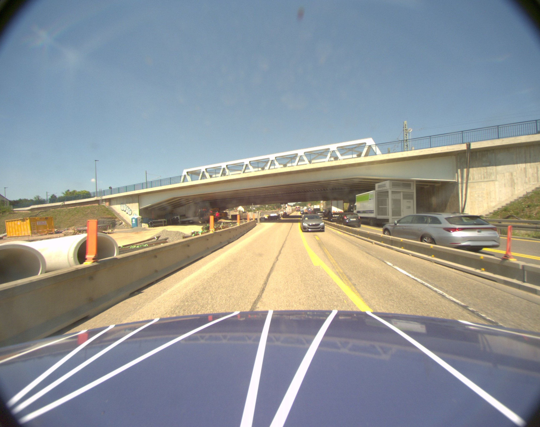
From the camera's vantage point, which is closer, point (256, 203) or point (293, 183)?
point (293, 183)

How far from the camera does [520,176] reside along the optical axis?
1751 cm

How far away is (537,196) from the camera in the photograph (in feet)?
49.5

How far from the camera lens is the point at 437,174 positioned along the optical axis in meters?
20.3

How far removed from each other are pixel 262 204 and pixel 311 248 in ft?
207

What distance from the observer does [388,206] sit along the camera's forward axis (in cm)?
1614

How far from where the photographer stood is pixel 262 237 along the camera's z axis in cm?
1298

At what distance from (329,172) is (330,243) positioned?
16.6 meters

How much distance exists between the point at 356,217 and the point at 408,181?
37.4ft

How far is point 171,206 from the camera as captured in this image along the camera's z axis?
4576 centimetres

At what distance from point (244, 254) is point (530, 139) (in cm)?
2669

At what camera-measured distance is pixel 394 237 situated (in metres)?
9.19

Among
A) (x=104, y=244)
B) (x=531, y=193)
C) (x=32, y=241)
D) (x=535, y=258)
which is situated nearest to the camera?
(x=104, y=244)

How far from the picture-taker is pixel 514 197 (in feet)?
56.8

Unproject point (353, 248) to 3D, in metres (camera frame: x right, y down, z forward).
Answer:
(3.70, 1.50, 8.58)

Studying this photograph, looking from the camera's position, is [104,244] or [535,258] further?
[535,258]

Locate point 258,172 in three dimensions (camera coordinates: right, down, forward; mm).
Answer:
(-1739, -6030, 26668)

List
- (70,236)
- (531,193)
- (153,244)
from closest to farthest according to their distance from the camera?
(153,244) < (531,193) < (70,236)

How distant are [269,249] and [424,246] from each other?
6191 millimetres

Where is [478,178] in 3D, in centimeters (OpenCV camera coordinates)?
(2036, -365, 1861)

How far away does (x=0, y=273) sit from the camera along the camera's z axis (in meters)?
4.33

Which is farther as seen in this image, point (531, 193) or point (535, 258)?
point (531, 193)

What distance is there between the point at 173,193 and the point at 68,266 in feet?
111
